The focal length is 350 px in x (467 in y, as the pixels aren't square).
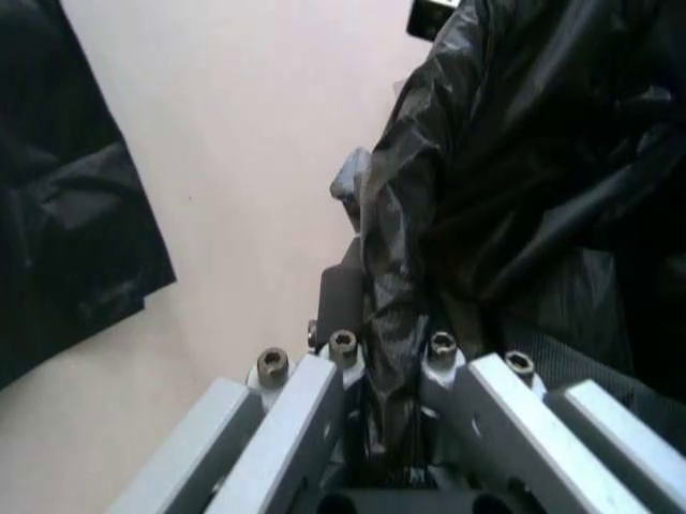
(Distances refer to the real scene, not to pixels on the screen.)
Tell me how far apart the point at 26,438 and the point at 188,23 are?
42.4 centimetres

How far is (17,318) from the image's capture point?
308mm

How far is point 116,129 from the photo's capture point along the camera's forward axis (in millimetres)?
350

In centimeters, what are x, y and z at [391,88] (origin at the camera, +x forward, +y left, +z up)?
(101.2, -14.7, 37.4)

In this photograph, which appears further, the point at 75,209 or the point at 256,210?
the point at 256,210

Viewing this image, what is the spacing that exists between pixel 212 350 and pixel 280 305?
0.144m

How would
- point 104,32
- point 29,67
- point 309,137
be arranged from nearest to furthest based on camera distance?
1. point 29,67
2. point 104,32
3. point 309,137

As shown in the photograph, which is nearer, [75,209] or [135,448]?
[75,209]

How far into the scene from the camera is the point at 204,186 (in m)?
0.502

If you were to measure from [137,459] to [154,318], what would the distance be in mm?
126

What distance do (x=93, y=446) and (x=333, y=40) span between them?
721 mm

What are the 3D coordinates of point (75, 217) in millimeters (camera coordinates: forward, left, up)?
(332, 258, 30)

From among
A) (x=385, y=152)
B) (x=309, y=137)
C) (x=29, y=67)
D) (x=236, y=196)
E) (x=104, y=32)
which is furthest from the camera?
(x=309, y=137)

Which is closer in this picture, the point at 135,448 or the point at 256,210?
the point at 135,448

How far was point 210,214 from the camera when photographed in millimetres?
510

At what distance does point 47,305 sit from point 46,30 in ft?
0.622

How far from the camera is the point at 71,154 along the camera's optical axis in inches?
12.81

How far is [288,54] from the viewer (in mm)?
666

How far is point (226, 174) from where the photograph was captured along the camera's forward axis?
1.762 feet

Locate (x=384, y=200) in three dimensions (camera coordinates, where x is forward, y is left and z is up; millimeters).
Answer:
(106, -13, 13)

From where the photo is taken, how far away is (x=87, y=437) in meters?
0.369

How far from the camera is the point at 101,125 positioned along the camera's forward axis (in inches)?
13.36

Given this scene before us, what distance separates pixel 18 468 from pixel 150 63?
363 mm
